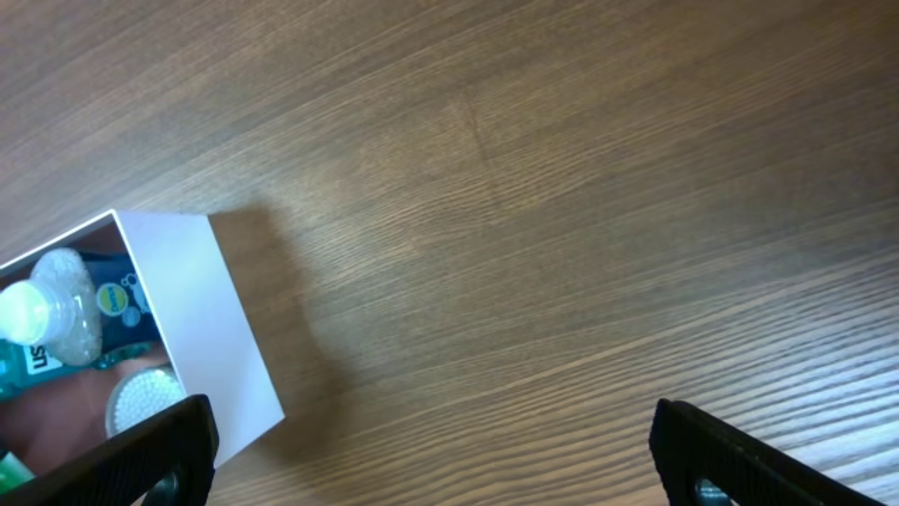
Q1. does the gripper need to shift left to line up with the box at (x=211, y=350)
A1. Yes

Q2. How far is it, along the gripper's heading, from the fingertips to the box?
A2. 204 millimetres

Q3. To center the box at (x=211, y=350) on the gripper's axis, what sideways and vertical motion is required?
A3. 175 millimetres left, 136 millimetres down

